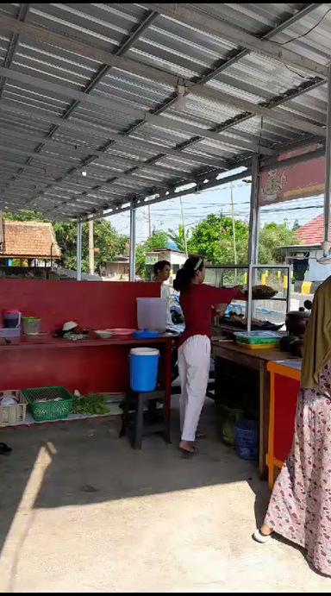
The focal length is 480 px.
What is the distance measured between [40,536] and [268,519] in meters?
1.36

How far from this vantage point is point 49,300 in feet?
17.4

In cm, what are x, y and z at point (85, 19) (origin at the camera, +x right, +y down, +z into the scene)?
(-64, -224, 389)

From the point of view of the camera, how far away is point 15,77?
5000mm

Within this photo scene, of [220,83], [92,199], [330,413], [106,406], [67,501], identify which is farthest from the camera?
[92,199]

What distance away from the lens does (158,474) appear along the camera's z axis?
3.77m

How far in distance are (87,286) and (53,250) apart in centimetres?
1357

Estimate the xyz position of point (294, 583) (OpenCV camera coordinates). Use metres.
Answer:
(0.66, 1.47, 2.49)

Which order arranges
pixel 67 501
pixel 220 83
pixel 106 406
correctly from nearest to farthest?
pixel 67 501 < pixel 220 83 < pixel 106 406

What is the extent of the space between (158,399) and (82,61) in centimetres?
336

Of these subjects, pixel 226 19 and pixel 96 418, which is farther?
pixel 96 418

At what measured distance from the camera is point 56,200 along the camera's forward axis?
14.1 meters

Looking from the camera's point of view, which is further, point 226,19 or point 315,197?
point 315,197

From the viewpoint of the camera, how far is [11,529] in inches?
116

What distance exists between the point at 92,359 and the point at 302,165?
10.6ft

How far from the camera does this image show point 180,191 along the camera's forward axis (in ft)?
27.4

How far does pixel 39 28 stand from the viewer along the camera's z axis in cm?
386

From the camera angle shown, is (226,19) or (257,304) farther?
(257,304)

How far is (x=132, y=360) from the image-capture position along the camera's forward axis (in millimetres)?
4340

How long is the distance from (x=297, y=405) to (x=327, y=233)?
4.20 ft

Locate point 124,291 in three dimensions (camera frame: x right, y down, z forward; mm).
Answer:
(-477, -70, 5625)

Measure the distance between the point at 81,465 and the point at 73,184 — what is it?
8.32 m

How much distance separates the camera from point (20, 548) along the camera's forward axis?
2.75 metres
